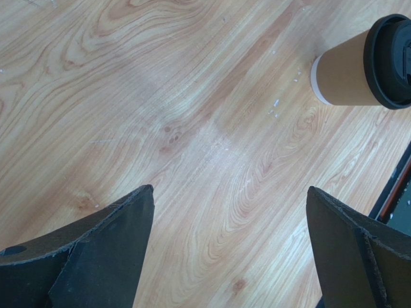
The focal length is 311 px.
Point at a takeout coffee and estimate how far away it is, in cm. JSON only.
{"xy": [352, 64], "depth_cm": 29.7}
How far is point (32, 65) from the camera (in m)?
0.230
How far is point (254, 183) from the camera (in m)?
0.330
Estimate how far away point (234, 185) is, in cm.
31.8
